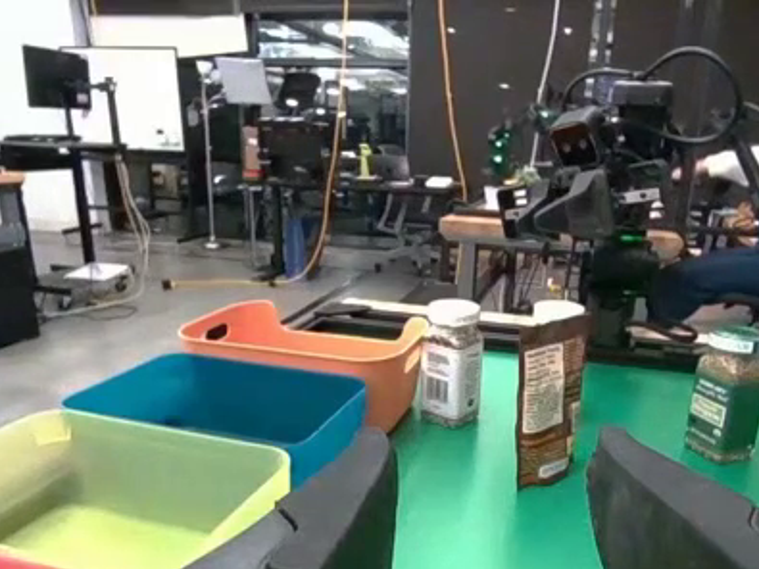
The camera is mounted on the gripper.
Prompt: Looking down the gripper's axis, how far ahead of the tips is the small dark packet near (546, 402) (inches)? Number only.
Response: 12.4

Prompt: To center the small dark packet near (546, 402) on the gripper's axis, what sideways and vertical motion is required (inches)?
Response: 2.8 right, 5.2 down

